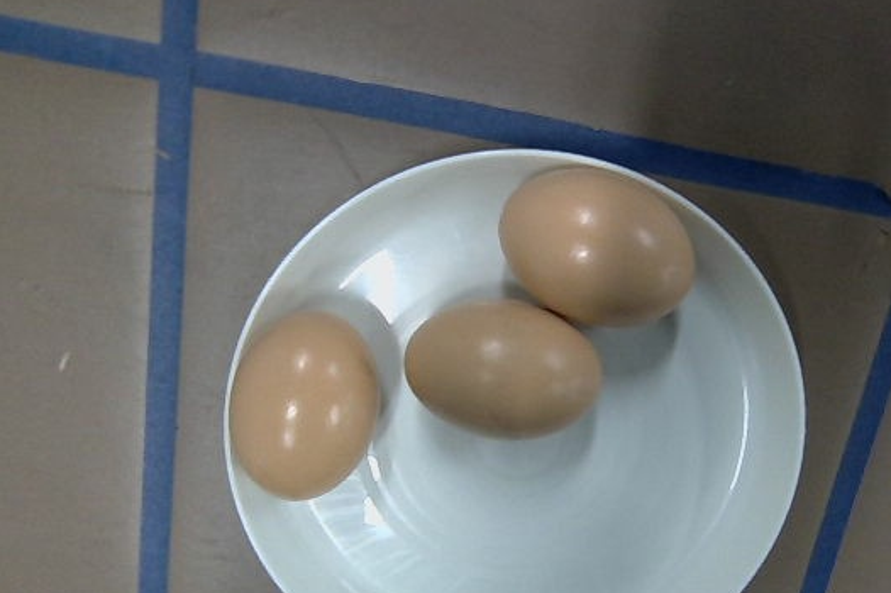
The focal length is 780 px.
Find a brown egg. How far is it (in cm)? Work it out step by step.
Location: (307, 395)
Endpoints: (304, 312), (304, 497)
Size in pixels = 497 - 312 = 185 px
Real size: about 6.2 cm
Distance from the camera = focal length * real size / size in pixels = 780 * 6.2 / 185 = 26.1 cm
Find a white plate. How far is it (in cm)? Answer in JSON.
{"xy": [525, 568], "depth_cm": 31.3}
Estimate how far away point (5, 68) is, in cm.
25.6
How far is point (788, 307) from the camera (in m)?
0.289
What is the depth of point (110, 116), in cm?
26.2
